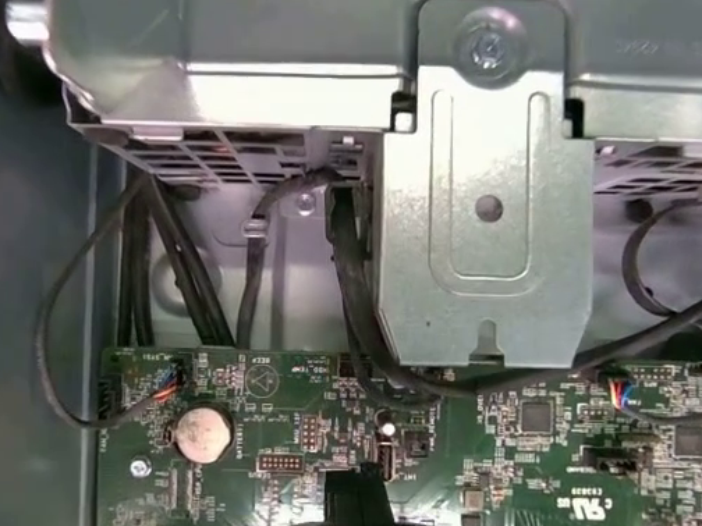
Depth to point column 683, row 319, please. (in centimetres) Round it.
19 cm

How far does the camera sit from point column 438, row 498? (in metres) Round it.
0.21 m

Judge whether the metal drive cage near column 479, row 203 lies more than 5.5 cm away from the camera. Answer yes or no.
yes

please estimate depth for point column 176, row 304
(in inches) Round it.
9 in

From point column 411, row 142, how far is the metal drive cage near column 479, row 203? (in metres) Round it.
0.02 m

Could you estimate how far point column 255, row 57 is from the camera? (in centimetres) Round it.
12 cm

